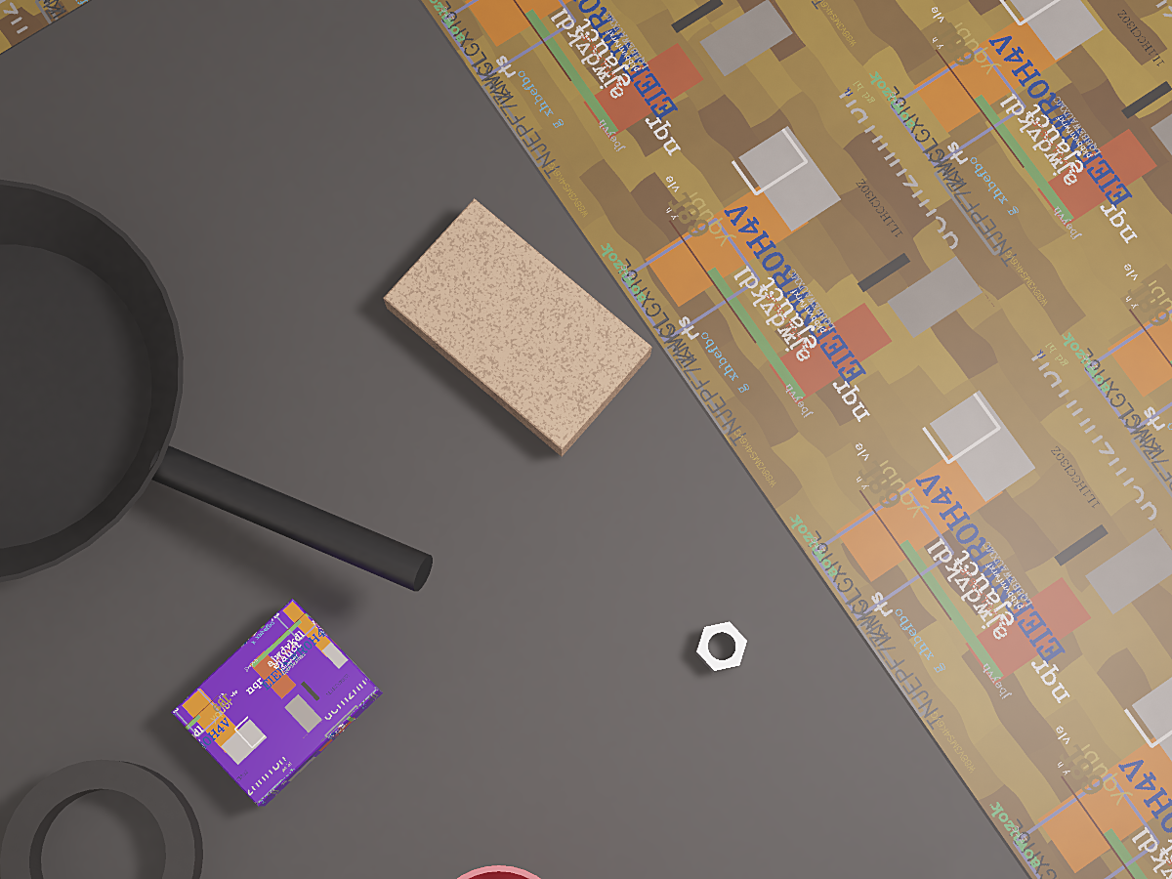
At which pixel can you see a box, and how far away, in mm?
(518, 327), 1104 mm

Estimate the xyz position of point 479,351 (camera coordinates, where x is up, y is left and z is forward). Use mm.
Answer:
(52, 63, 1101)

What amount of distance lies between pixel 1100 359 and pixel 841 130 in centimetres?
33.1

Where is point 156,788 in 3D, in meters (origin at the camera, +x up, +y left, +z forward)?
(-0.196, 0.241, 1.051)

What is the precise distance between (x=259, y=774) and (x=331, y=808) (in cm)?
4.9

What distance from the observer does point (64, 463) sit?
1.107m

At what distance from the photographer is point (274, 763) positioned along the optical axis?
105.2 cm

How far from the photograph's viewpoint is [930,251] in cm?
179.6

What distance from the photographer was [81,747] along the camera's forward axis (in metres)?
1.079

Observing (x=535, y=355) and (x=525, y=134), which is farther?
(x=525, y=134)

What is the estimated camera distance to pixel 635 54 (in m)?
1.832

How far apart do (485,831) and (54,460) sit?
335 millimetres

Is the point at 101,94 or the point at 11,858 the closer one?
the point at 11,858

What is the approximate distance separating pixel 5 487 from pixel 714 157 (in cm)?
90.0

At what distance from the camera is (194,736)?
1055mm

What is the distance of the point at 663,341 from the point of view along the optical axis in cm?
177.6

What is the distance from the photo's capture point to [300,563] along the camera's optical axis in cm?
110.1
